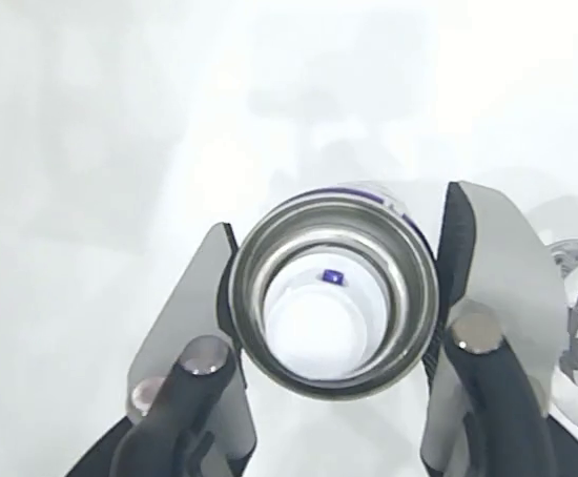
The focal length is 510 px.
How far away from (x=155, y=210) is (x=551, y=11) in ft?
0.561

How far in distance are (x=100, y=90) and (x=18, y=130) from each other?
3.9 cm

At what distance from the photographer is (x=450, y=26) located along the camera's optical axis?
175 mm

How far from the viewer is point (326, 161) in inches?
7.60

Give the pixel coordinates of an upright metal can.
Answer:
(329, 298)

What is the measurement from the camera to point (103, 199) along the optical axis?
0.214 meters

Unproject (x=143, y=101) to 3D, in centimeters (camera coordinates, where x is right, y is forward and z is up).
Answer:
(-5.9, 20.4, 5.2)

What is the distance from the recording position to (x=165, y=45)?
0.651ft

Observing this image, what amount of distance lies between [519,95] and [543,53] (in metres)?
0.018

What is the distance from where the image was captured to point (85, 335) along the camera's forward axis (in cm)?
22.5

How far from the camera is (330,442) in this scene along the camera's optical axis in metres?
0.211

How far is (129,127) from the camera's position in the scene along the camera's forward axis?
0.678 feet

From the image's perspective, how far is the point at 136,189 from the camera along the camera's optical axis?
8.28 inches

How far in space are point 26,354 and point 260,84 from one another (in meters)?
0.151

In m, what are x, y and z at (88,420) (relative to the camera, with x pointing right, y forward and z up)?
(-0.086, 0.231, -0.080)
